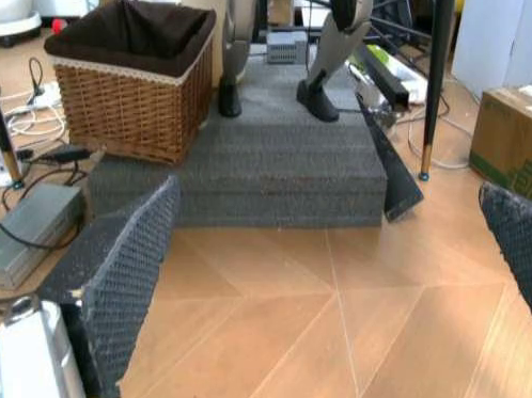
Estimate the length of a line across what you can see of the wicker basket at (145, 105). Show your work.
Physical span ≈ 40.9 cm
Endpoints: (66, 116), (210, 97)
Span in pixels = √((210 - 66)² + (116 - 97)²) = 145 px
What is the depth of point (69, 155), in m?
1.150
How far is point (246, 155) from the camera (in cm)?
95.3
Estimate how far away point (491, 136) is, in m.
1.049
